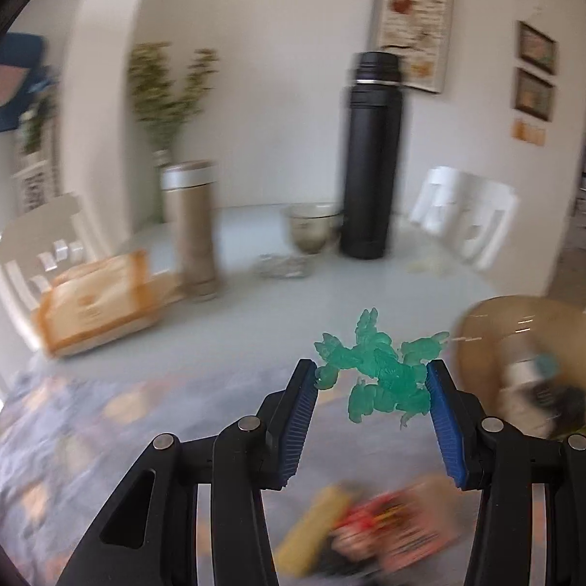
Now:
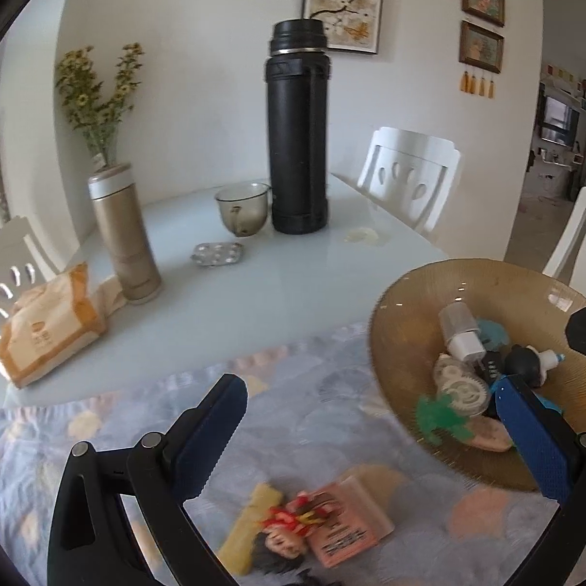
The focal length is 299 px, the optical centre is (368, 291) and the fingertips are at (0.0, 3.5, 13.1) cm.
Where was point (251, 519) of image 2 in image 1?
[319, 520]
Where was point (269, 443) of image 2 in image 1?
[336, 449]
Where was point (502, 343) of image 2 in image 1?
[554, 375]
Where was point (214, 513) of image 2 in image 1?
[274, 513]
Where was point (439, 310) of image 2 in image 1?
[499, 339]
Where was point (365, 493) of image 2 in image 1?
[439, 498]
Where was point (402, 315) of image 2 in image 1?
[467, 341]
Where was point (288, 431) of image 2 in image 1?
[357, 438]
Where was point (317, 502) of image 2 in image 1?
[394, 503]
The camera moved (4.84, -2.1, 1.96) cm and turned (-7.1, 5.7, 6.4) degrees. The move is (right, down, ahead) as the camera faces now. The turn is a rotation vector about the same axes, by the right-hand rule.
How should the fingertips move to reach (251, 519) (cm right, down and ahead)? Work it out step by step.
Match in image 1: (319, 520)
Lens distortion: too large to triangulate
Estimated depth ≈ 15.2 cm
Right of the camera ≈ -8.2 cm
Down from the camera ≈ 16.0 cm
From the fingertips = (right, down, depth) − fingertips = (-8.2, 16.0, 15.2) − (0.0, 3.5, 13.1) = (-8.2, 12.5, 2.1) cm
Between the fingers? no
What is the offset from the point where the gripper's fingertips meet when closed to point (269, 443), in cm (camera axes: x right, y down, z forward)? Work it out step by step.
Match in image 1: (336, 449)
Lens distortion: too large to triangulate
Estimated depth ≈ 21.9 cm
Right of the camera ≈ -8.3 cm
Down from the camera ≈ 12.9 cm
From the fingertips = (right, down, depth) − fingertips = (-8.3, 12.9, 21.9) − (0.0, 3.5, 13.1) = (-8.3, 9.4, 8.8) cm
Between the fingers? no
